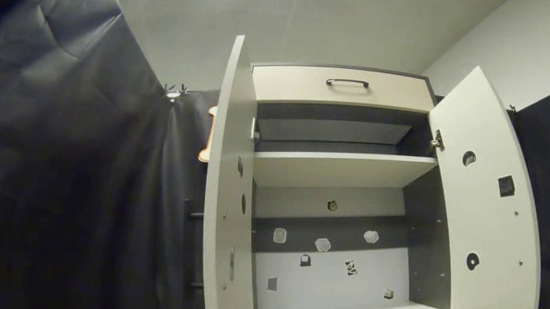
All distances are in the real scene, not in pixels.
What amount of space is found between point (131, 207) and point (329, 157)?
0.687 meters

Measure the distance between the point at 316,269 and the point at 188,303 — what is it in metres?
0.485

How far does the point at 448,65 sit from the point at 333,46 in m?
1.171

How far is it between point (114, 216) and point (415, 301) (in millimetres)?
961

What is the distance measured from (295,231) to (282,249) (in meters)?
0.071

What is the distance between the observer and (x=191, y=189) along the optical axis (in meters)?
0.913

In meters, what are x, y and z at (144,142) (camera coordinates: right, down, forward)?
(-0.506, -0.078, 0.941)

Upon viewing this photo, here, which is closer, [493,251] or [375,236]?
[493,251]

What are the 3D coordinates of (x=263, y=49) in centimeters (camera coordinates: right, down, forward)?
(-14.3, -113.7, 231.8)

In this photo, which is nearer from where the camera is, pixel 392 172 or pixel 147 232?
pixel 392 172

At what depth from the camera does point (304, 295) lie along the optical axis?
641 millimetres

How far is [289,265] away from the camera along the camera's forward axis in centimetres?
67.9

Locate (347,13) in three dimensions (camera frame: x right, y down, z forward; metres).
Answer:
(0.526, -1.393, 1.866)

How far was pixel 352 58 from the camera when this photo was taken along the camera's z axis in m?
2.403

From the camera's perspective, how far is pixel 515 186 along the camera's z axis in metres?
0.300

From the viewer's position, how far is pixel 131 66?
2.749 feet

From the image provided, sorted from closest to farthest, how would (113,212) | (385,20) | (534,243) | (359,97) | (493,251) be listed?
1. (534,243)
2. (493,251)
3. (359,97)
4. (113,212)
5. (385,20)

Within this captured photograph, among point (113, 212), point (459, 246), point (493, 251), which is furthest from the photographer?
point (113, 212)

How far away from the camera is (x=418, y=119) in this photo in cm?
63.4

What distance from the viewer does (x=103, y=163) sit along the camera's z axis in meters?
0.687

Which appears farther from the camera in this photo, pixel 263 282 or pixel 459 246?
pixel 263 282

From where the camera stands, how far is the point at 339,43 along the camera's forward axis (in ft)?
7.274

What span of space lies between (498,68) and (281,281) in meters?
2.340
